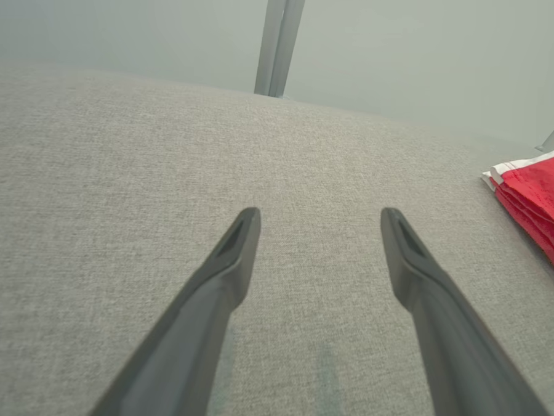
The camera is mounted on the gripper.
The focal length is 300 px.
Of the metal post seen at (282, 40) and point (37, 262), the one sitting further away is the metal post seen at (282, 40).
